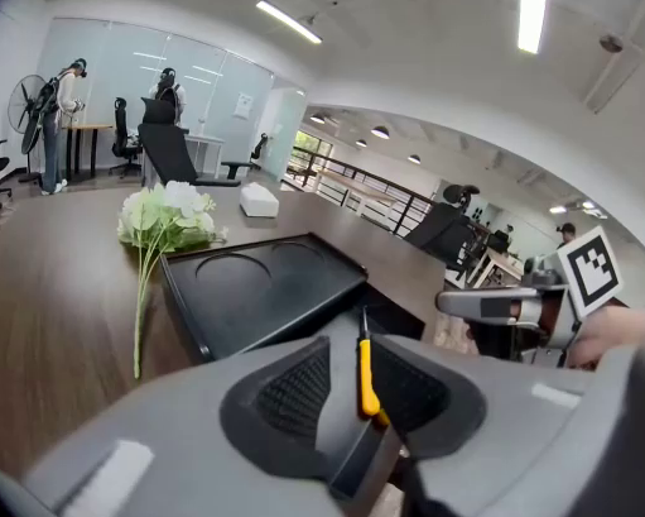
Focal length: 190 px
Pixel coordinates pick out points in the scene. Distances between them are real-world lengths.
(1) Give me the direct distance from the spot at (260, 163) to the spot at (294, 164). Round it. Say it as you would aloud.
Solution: ninety-five centimetres
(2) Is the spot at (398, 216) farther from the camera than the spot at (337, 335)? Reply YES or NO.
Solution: YES
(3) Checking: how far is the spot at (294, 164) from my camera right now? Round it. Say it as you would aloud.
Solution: four hundred sixty-eight centimetres
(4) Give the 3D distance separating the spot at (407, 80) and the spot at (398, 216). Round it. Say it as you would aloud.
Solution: two hundred forty centimetres
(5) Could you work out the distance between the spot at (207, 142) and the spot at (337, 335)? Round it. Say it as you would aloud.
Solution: three hundred sixty centimetres
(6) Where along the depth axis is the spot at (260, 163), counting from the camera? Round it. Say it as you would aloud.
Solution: four hundred seventy-one centimetres
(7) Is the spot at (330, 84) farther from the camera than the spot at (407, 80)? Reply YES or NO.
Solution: YES
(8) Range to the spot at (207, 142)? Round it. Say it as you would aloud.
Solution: two hundred fifty-seven centimetres
